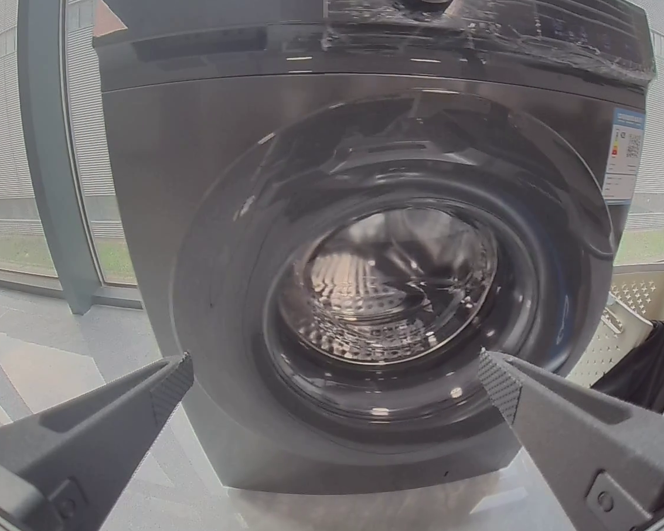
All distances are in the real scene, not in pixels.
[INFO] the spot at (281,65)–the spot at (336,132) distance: 7.2 centimeters
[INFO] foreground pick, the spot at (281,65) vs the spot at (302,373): the spot at (281,65)
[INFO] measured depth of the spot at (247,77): 20.3 centimeters
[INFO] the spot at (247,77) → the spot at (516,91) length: 22.8 centimeters
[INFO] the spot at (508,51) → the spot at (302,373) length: 40.6 centimeters
